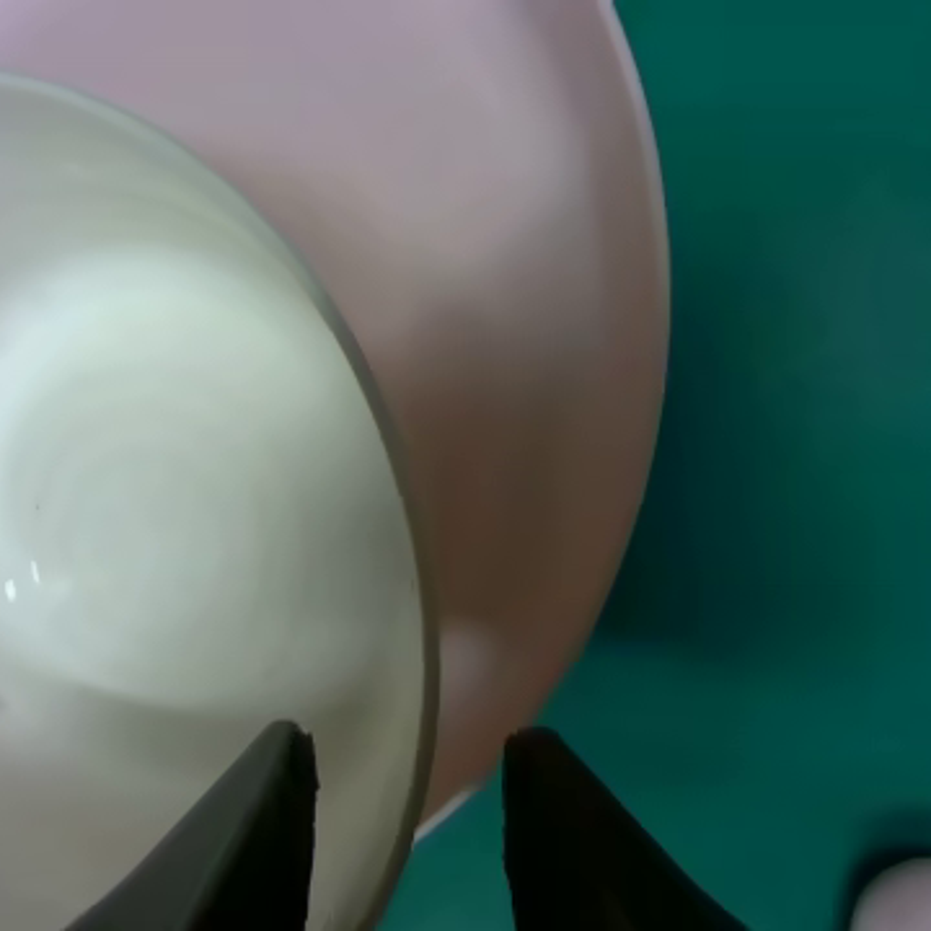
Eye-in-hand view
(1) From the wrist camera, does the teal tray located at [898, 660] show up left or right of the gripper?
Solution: Right.
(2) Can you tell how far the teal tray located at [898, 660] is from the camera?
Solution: 11.5 centimetres.
